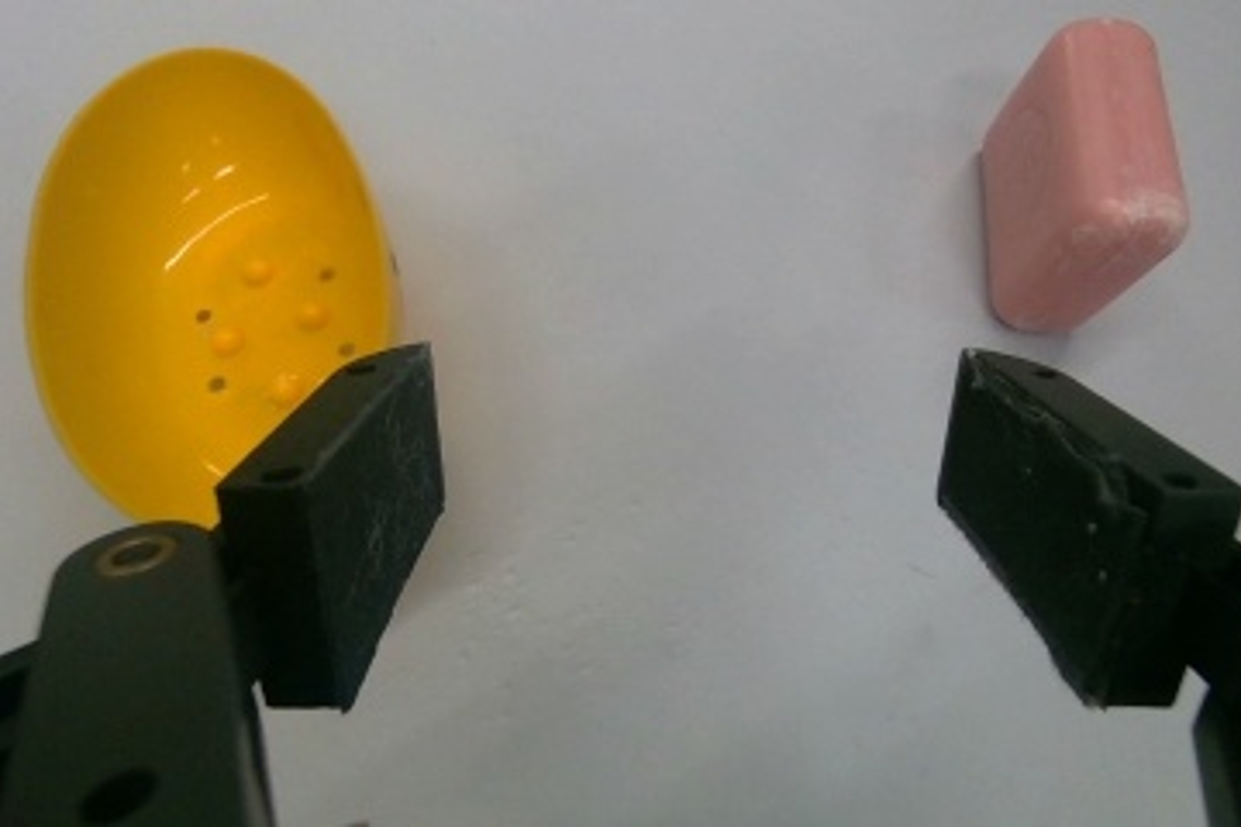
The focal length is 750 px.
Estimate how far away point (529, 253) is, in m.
0.23
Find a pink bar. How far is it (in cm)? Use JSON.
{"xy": [1077, 160], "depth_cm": 19.5}
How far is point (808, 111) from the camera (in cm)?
26.2
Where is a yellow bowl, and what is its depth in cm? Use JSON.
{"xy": [212, 284], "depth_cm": 19.0}
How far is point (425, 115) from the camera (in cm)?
24.9
